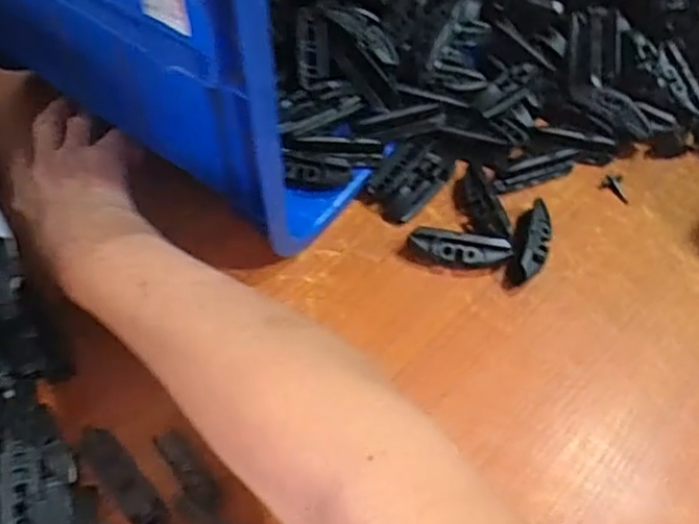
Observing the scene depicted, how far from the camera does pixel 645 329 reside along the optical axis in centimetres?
42.1

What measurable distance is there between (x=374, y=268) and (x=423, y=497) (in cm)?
25.0

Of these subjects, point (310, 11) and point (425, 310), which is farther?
point (310, 11)

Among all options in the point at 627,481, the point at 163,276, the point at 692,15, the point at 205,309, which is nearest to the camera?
the point at 205,309

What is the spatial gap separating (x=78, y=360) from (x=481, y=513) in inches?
11.19

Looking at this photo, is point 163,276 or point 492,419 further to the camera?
point 492,419

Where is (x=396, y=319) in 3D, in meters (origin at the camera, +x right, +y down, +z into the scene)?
(0.031, 0.037, 0.416)

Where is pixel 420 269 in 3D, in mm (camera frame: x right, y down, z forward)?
(50, 5, 441)

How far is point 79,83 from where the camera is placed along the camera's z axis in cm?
43.2

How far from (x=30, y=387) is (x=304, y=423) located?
235 mm

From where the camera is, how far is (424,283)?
0.434 m

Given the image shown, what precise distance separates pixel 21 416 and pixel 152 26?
0.233 m

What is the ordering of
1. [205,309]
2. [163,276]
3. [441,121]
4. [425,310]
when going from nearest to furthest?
[205,309] → [163,276] → [425,310] → [441,121]

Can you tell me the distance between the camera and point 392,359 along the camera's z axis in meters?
0.398

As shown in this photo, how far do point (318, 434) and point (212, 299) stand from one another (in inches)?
3.56

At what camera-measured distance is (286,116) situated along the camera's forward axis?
0.454m

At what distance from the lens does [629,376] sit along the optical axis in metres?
0.403

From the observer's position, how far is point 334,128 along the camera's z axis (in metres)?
0.472

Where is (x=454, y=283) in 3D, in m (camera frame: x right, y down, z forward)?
(0.072, 0.015, 0.435)

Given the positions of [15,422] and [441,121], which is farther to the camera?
[441,121]

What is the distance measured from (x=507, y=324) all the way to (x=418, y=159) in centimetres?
14.1

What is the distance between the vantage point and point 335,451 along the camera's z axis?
216 mm

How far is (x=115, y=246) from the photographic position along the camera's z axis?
32.9cm
